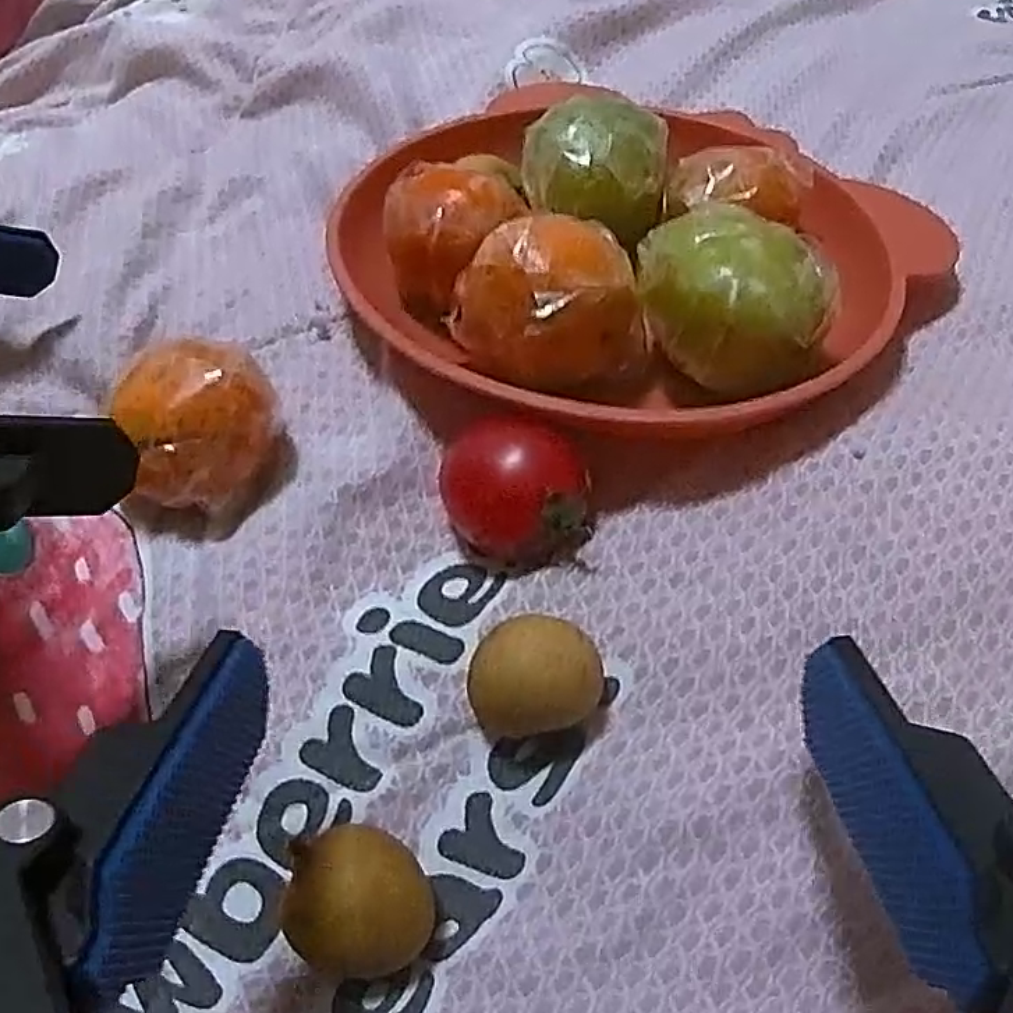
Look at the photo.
Operator: The green fruit at (740, 300) won't move. To reach it, does the red tomato at (516, 482) go up or down in the image?
Robot: up
Operator: Is the red tomato at (516, 482) narrow enough to go between the gripper's fingers at their full opening of 5.8 centimeters? Write 1 for yes and 0 for no.
Robot: 1
Operator: To sit in the horizontal centre of the image, should the orange-red plate at (879, 237) move right or left?
Robot: left
Operator: Please say whether the red tomato at (516, 482) appears left or right of the orange-red plate at (879, 237) in the photo.
Robot: left
Operator: In comparison with the green fruit at (740, 300), is the red tomato at (516, 482) positioned left or right in the photo?
Robot: left
